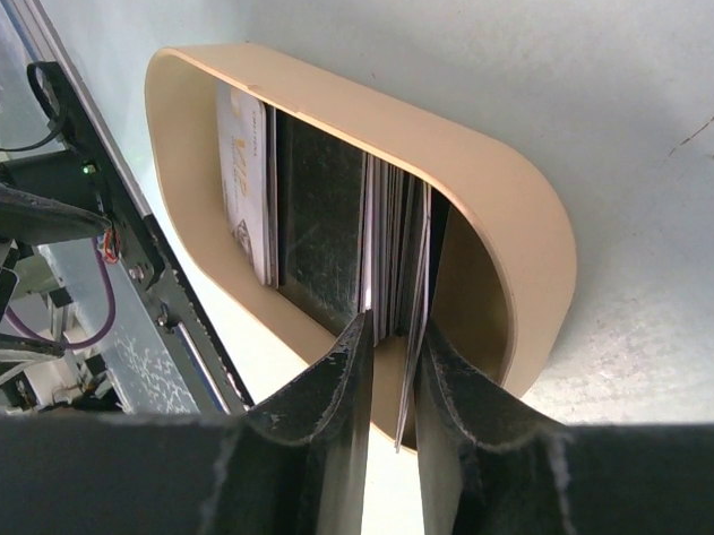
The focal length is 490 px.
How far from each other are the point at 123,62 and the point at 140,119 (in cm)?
3.6

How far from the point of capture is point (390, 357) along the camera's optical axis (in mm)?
185

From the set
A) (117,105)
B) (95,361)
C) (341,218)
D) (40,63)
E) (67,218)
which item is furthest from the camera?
(95,361)

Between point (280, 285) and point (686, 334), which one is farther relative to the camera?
point (280, 285)

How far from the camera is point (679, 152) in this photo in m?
0.108

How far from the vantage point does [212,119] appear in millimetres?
229

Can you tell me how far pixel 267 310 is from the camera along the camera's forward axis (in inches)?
8.53

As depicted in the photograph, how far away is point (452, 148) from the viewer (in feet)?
0.414

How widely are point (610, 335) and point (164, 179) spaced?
20.1 cm

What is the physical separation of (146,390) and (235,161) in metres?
0.545

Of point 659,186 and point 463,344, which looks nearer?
point 659,186

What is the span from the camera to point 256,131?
0.589 feet

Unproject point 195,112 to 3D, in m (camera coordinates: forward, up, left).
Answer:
(0.224, 0.069, 0.072)

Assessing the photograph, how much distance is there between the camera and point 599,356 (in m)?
0.144

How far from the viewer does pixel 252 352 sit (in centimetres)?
35.4

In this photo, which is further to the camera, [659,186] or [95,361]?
[95,361]

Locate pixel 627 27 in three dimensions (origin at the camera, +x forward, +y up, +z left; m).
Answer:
(0.107, 0.056, -0.063)

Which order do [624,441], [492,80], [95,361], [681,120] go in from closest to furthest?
[624,441]
[681,120]
[492,80]
[95,361]

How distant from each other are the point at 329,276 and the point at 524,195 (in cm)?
8.7

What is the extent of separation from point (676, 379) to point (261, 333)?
25.2 centimetres

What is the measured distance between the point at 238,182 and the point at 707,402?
18.7cm

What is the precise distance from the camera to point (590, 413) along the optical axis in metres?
0.154

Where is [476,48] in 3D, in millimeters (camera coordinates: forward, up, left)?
(138, 63, -35)
